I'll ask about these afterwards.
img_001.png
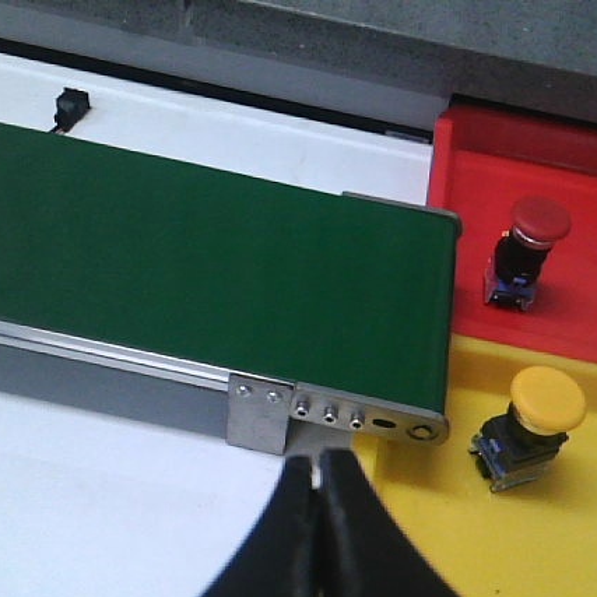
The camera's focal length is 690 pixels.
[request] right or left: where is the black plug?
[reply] left
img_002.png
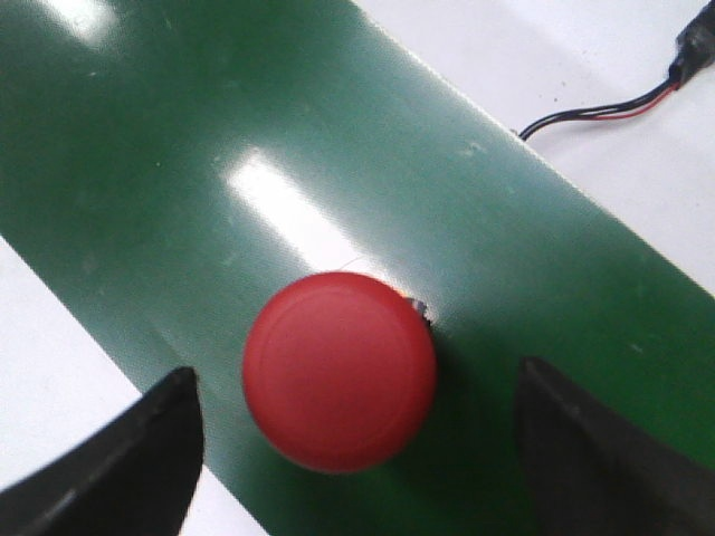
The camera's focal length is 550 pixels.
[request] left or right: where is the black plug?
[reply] right
